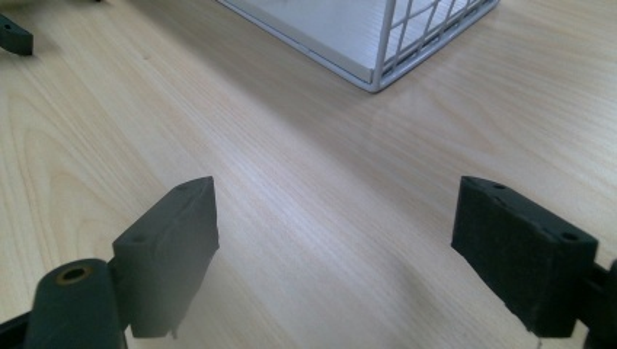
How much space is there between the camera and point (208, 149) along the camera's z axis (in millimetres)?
167

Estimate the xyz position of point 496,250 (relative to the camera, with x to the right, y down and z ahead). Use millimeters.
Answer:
(49, 20, 81)

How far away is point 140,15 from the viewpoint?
25.2cm

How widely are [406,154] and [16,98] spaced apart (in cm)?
23.7

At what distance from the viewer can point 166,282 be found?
0.223 feet

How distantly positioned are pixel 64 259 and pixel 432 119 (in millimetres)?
190

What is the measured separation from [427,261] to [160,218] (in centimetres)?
10.3

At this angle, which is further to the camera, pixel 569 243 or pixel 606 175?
pixel 606 175

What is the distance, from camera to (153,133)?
0.175 meters

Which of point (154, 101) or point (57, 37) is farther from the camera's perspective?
point (57, 37)

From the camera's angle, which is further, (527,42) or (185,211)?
(527,42)

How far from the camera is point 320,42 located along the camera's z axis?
19.6 cm

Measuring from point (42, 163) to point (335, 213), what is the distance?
0.154 meters

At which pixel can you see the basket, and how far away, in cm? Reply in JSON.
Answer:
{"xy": [379, 80], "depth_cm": 17.9}

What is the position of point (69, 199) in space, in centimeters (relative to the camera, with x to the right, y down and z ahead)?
(-11.4, 1.2, 15.0)

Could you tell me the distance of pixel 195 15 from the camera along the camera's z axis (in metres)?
0.250

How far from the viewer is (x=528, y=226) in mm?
70

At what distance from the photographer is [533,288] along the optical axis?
0.069 metres
